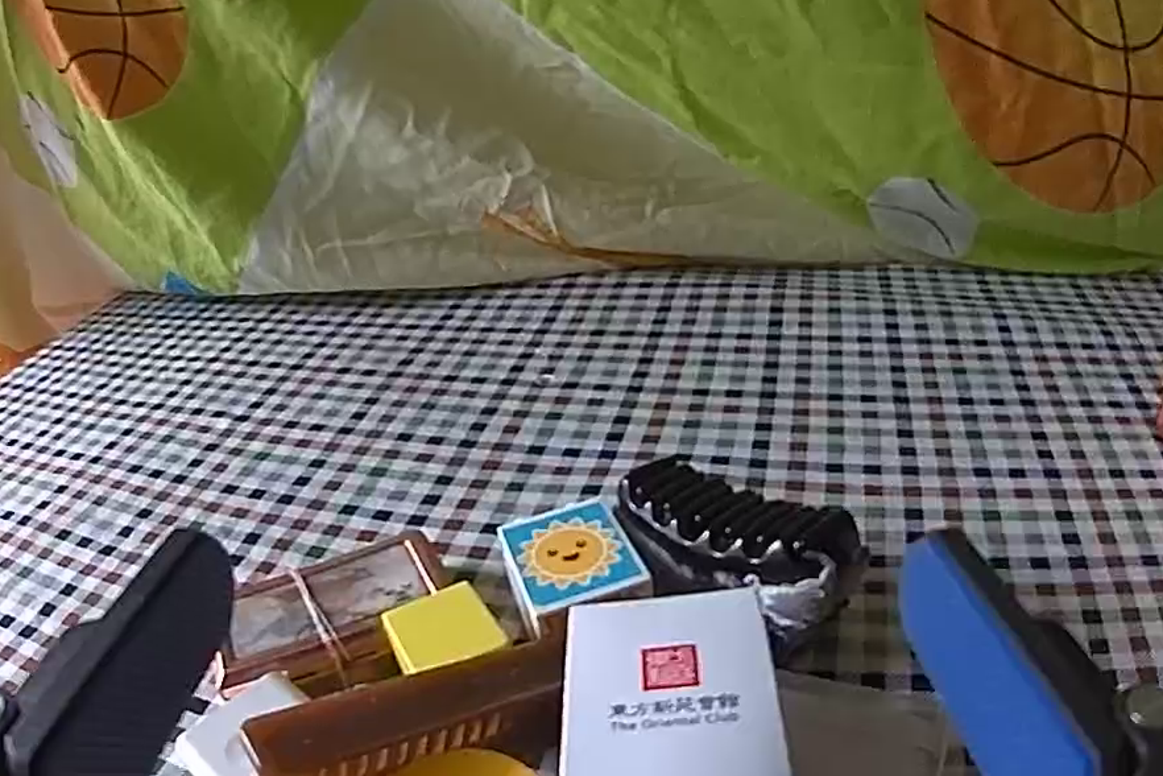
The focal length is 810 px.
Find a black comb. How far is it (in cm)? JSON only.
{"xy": [736, 527], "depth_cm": 18.9}
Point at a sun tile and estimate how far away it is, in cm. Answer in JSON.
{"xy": [574, 553], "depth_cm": 20.5}
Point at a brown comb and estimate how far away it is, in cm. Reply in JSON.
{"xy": [390, 735], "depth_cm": 14.3}
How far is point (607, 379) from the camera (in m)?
0.347
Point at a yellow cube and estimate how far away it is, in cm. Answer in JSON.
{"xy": [443, 624], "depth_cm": 18.9}
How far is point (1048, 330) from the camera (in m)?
0.333
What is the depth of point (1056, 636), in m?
0.074
